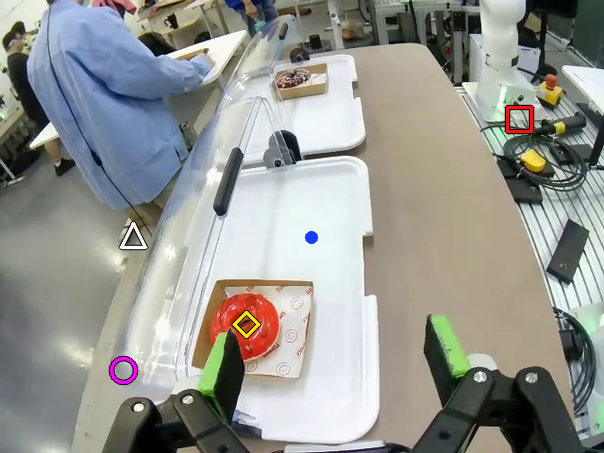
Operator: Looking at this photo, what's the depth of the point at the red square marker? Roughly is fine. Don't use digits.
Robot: eight hundred seven millimetres
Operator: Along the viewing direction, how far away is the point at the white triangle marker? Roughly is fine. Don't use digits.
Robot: two thousand thirty millimetres
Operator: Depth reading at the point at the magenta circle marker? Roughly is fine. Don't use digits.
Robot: two hundred eighty-one millimetres
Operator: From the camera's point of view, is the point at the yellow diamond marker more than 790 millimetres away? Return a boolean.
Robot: false
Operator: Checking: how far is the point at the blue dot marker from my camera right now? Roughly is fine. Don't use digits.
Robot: five hundred twenty-two millimetres
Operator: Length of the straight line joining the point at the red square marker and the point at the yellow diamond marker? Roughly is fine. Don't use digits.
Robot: nine hundred eight millimetres
